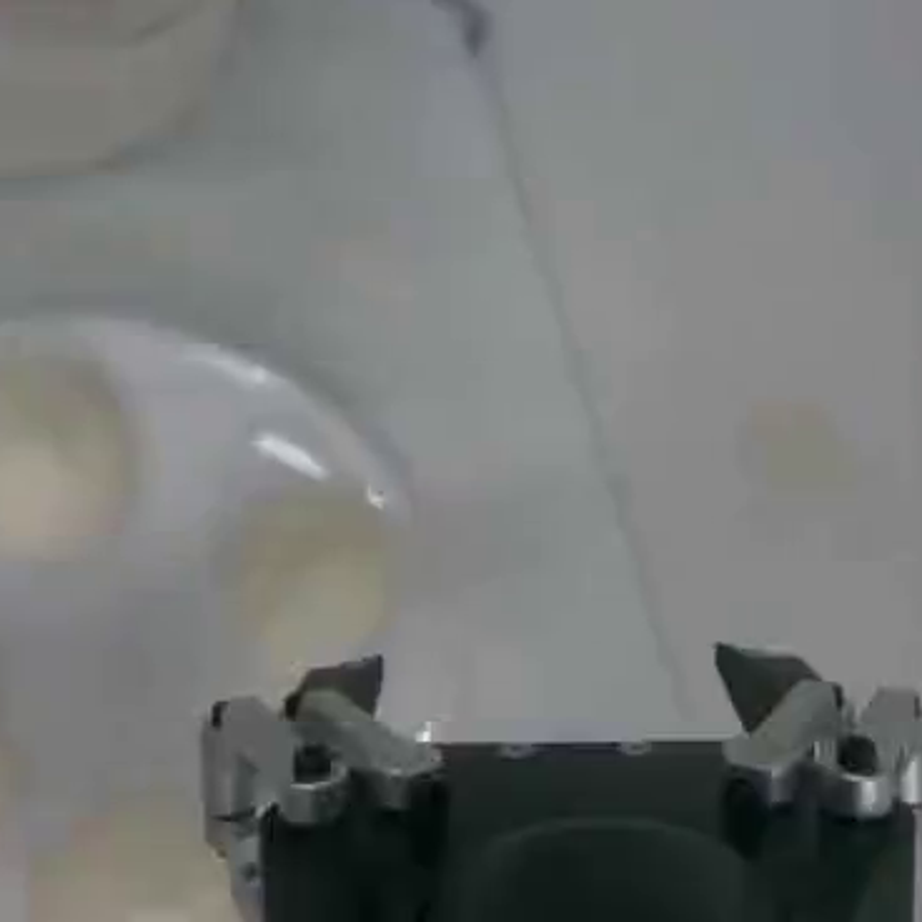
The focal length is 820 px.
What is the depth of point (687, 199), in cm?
46.7
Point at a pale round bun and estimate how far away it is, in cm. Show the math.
Pixel: (23, 449)
Edges: (26, 352), (26, 557)
Span in pixels = 557 - 352 = 205 px
Physical span ≈ 8.8 cm
Depth = focal length × physical span / span in pixels = 820 × 8.8 / 205 = 35.2 cm
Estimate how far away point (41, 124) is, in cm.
40.4
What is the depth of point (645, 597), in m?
0.533
